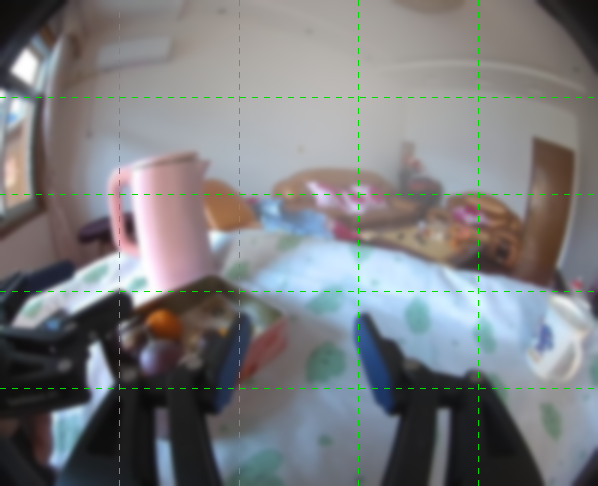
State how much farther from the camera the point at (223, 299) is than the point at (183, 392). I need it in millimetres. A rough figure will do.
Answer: approximately 269 mm
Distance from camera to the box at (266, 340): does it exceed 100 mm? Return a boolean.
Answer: true
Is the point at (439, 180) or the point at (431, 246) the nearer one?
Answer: the point at (431, 246)
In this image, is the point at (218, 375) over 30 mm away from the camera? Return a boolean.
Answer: true
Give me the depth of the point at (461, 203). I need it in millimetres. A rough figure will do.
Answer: approximately 2984 mm
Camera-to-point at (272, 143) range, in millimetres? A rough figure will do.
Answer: approximately 2604 mm
